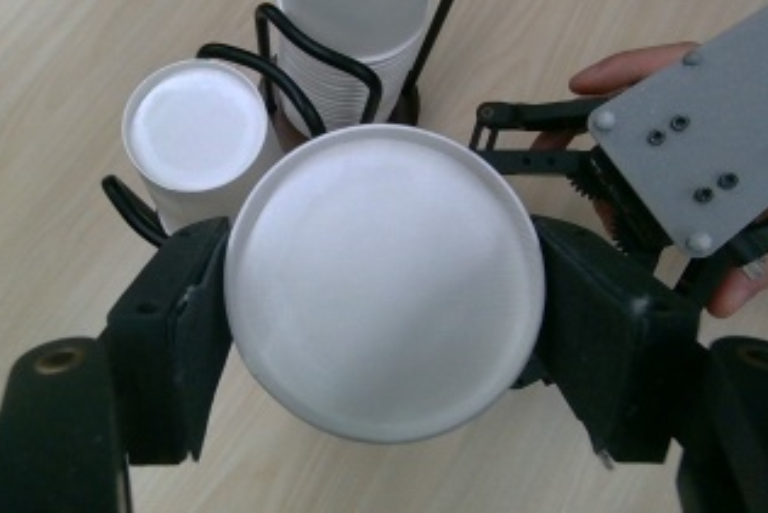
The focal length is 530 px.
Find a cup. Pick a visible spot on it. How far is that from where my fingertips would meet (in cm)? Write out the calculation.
Where the fingertips would meet: pixel (373, 256), depth ≈ 11.4 cm
Cup: pixel (200, 142), depth ≈ 19.7 cm
Forward = object depth - fingertip depth = 19.7 - 11.4 = 8.3 cm
Right of the fingertips ≈ -5.7 cm
Down from the fingertips ≈ -3.7 cm
Distance = √(forward² + right² + down²) = √(8.3² + (-5.7)² + (-3.7)²) = 10.7 cm
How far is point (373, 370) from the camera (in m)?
0.085
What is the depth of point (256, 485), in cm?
29.9
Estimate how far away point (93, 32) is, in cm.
36.3
